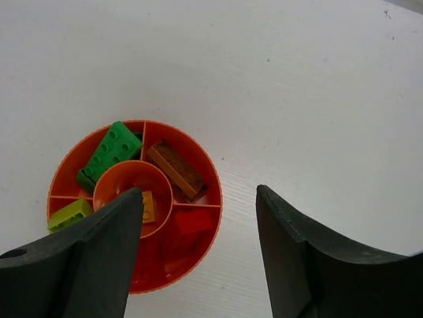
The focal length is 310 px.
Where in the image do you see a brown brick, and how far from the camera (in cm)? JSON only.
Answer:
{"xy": [177, 170], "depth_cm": 30.6}

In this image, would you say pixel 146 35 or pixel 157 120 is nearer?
pixel 157 120

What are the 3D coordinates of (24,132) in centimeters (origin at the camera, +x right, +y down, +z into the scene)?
(-22.0, -3.1, 36.3)

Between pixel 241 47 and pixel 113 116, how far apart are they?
19.4 cm

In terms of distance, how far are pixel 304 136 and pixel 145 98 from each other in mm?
209

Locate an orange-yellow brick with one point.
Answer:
(149, 206)

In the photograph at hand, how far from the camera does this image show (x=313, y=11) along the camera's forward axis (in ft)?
1.482

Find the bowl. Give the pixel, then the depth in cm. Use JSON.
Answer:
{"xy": [63, 186], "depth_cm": 27.8}

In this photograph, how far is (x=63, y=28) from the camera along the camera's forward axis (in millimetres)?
398

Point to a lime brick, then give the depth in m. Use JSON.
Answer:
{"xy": [71, 214], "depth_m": 0.248}

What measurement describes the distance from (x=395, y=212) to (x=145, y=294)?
320mm

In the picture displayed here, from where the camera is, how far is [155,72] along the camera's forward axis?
0.399 m

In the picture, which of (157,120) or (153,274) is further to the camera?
(157,120)

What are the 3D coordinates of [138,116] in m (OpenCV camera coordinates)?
(-0.090, -0.053, 0.383)

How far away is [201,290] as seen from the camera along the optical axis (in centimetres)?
34.6

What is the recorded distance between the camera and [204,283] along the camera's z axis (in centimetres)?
34.8

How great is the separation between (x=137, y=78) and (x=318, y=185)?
26.5 centimetres

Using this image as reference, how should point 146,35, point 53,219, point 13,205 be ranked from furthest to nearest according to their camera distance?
point 146,35 > point 13,205 > point 53,219

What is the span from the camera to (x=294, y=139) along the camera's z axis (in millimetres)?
400

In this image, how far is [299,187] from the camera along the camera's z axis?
38.6cm

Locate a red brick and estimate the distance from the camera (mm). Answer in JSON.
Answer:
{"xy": [189, 222], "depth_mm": 269}

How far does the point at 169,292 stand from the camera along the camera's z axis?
1.120ft

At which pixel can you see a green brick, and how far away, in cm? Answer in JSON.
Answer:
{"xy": [110, 154], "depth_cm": 27.7}
